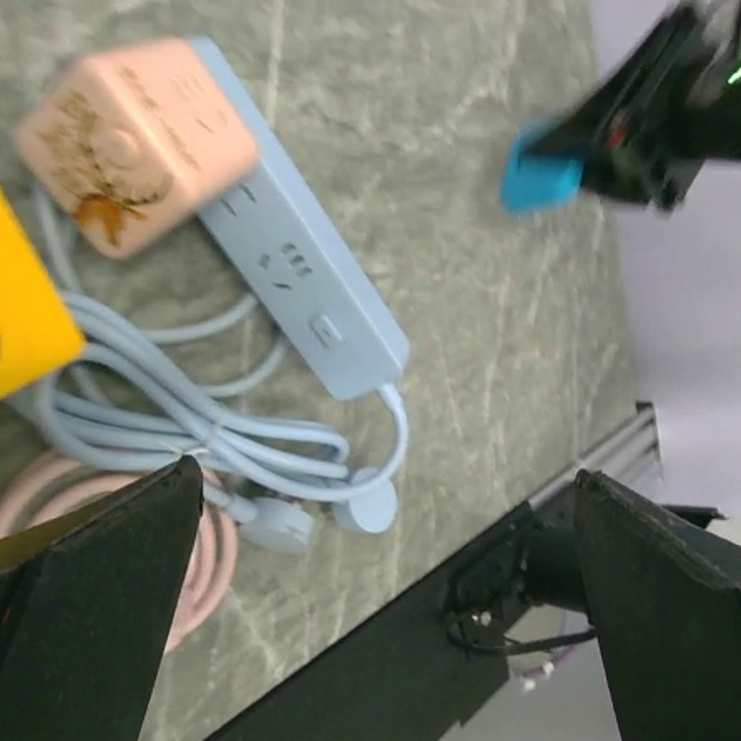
Suppose a detector swapped the horizontal pixel positions of the light blue power strip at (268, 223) and the pink plug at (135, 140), with x growing rightward. Would the x-value it gives the light blue power strip be too large or too small?
too small

Two claims: the pink plug is to the left of the light blue power strip, or the pink plug is to the right of the light blue power strip, from the camera's view. Which direction appears in the true claim: left or right?
left

